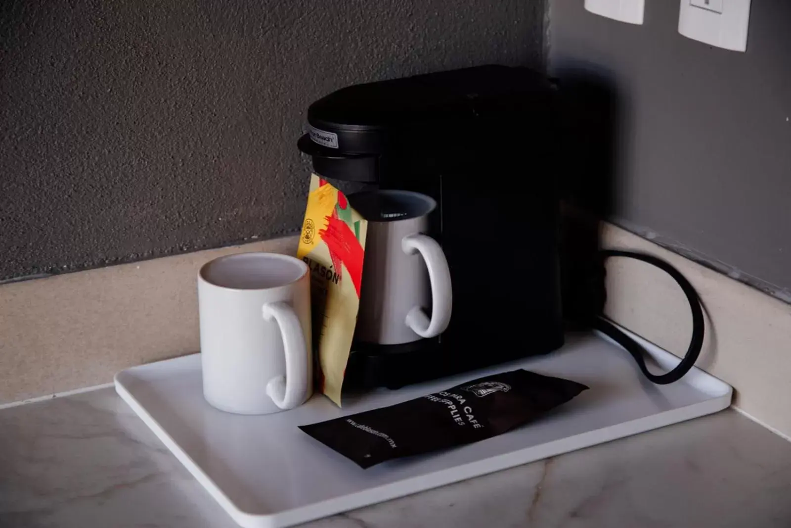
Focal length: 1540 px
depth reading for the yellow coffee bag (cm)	119.8
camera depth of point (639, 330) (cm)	128.7
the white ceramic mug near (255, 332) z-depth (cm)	114.8
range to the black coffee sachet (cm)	114.3
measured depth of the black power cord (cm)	126.4
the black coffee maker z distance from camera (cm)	119.3
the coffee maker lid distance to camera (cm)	116.1
